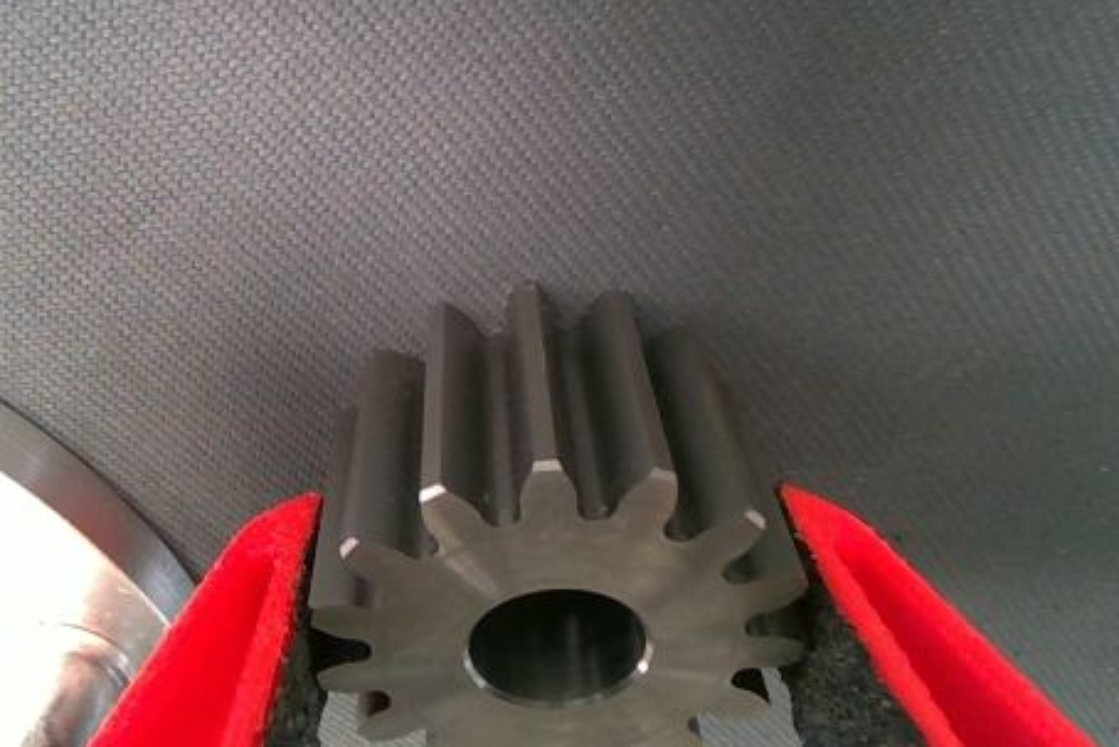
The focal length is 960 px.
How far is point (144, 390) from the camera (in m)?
0.094
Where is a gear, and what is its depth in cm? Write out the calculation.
Location: (560, 568)
Edges: (324, 527), (792, 545)
Size in pixels = sqrt((792 - 324)^2 + (545 - 527)^2) = 468 px
True size: about 4.0 cm
Depth = focal length * true size / size in pixels = 960 * 4.0 / 468 = 8.2 cm
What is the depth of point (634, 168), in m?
0.082
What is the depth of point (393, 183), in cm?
8.3
